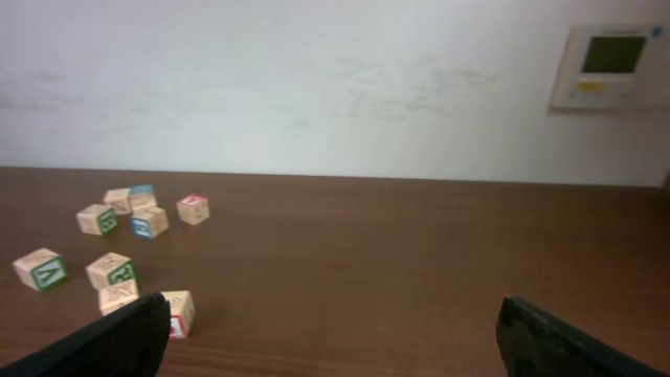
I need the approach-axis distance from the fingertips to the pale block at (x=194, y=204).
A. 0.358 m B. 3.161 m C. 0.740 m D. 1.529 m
A

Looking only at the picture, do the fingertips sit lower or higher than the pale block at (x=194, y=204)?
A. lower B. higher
A

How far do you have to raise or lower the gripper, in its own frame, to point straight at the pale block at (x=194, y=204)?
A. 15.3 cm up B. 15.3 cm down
B

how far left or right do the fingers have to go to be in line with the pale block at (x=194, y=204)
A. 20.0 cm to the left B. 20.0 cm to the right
A

